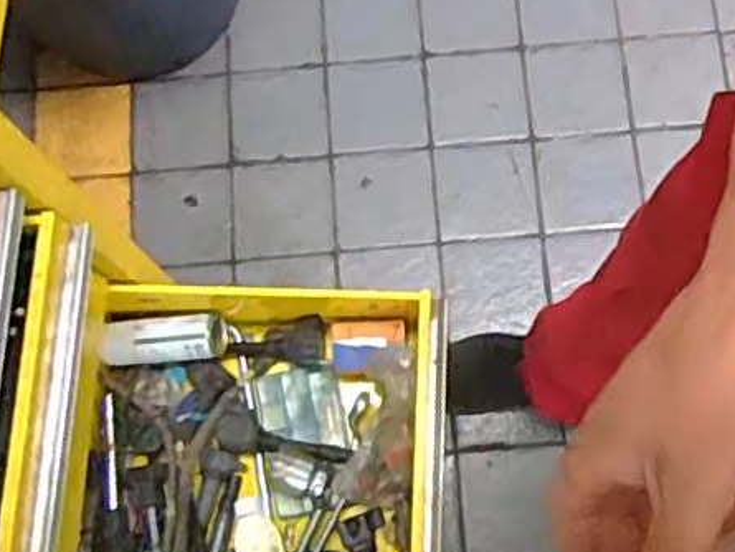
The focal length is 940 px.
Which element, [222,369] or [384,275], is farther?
[384,275]

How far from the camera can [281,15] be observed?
1.59 m

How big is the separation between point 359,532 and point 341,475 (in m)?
0.08

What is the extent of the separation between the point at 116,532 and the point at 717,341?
934 mm

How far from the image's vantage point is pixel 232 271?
145.9 cm

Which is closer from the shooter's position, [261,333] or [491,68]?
[261,333]

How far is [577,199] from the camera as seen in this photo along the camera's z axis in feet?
4.84

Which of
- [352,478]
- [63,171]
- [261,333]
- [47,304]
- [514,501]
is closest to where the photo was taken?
[47,304]

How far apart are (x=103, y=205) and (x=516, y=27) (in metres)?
0.73

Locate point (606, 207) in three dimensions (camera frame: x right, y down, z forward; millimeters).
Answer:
(378, -108, 1467)

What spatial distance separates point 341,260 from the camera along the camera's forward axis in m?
1.47

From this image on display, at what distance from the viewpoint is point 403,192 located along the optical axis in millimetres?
1498

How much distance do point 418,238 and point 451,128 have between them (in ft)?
0.64

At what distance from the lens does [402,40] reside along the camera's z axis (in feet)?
5.11

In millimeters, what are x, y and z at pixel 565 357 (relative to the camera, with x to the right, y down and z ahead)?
(237, 98, 1110)

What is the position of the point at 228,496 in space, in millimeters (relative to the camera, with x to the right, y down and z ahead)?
(-168, 268, 1149)

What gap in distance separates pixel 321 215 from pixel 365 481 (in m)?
0.54

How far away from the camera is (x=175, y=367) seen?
1.18 meters

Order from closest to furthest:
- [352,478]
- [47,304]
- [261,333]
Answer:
[47,304] → [352,478] → [261,333]

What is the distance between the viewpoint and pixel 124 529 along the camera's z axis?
3.648ft

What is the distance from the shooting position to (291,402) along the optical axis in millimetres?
1160

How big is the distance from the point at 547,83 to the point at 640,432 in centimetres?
126.3

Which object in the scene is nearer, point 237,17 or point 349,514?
point 349,514
